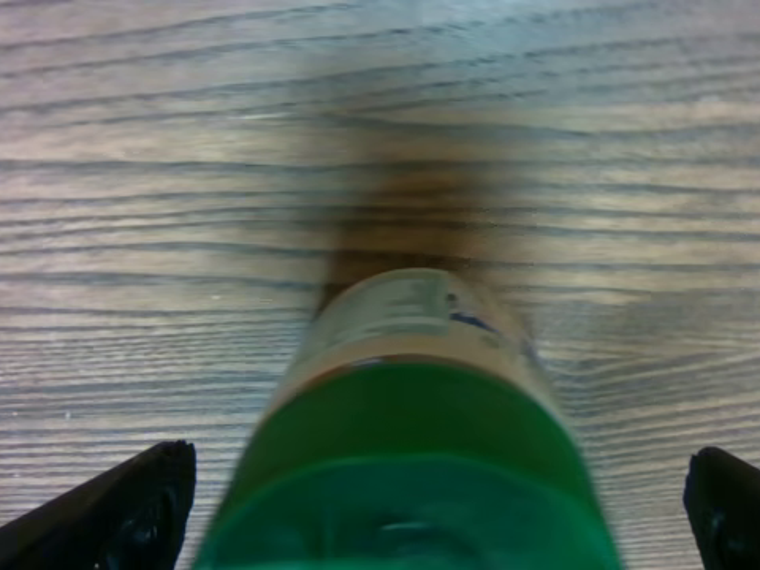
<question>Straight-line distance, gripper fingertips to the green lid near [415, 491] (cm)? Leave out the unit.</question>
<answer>3.2</answer>
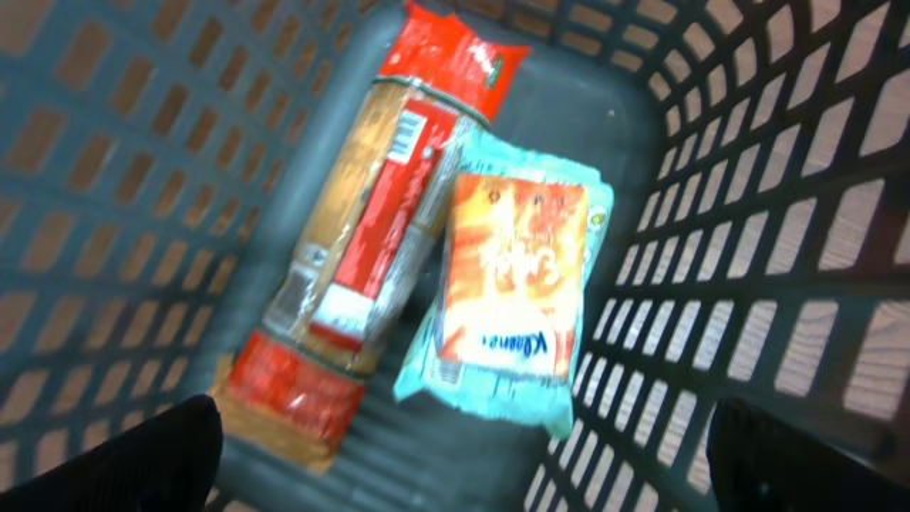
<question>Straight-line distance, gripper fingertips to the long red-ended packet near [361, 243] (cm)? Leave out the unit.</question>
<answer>19.5</answer>
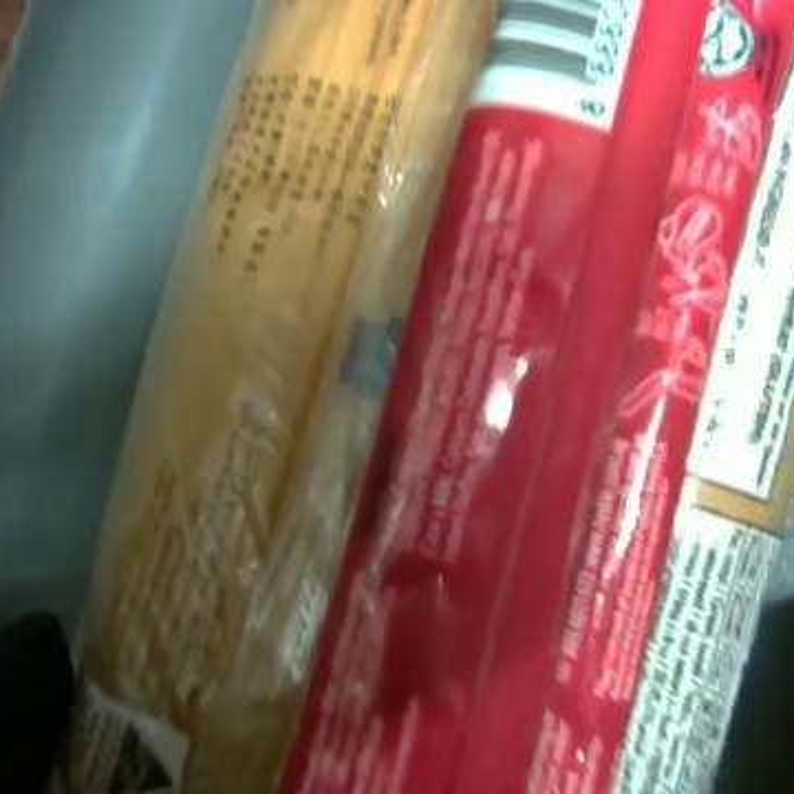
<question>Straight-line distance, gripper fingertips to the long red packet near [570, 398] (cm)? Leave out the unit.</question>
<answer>4.6</answer>
